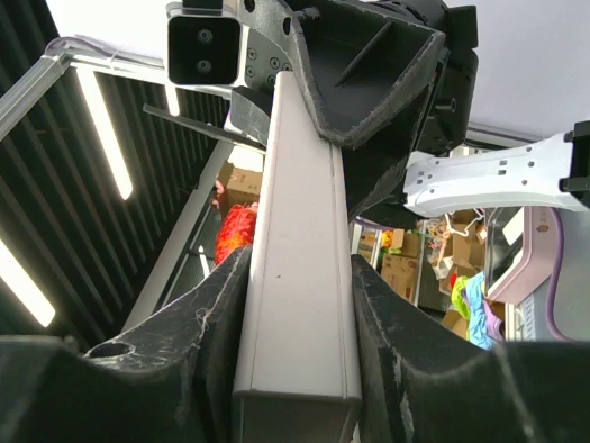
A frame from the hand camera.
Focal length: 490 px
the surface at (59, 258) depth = 313 centimeters
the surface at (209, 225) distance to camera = 436 centimeters
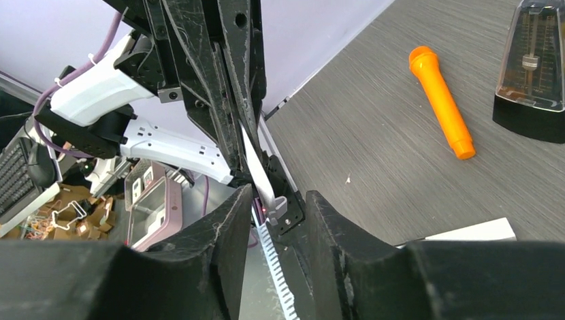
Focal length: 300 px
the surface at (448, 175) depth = 45 centimeters
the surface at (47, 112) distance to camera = 40 centimeters
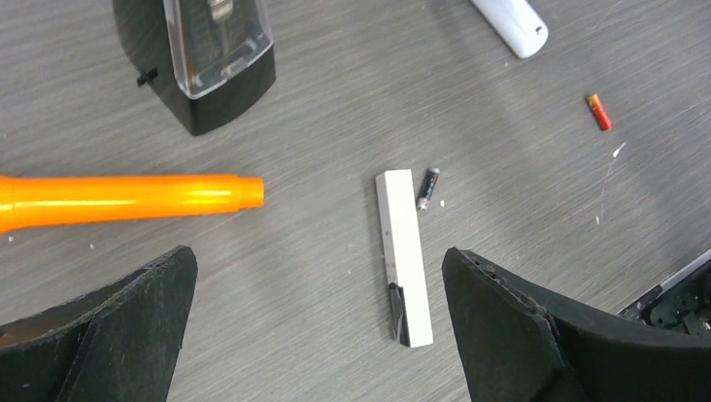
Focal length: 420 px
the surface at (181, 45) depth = 25 centimeters
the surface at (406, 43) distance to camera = 43 centimeters
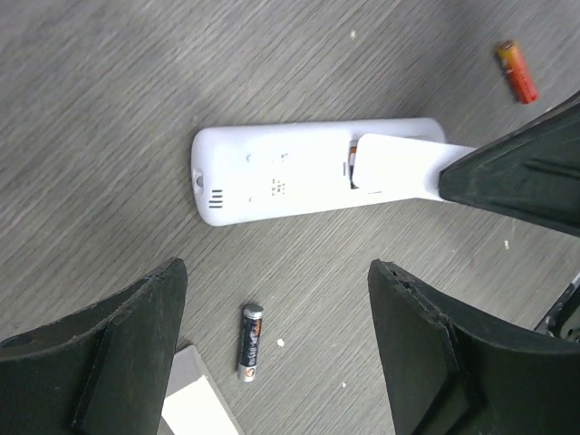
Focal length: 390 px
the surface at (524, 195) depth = 17 centimeters
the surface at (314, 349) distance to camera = 24 centimeters
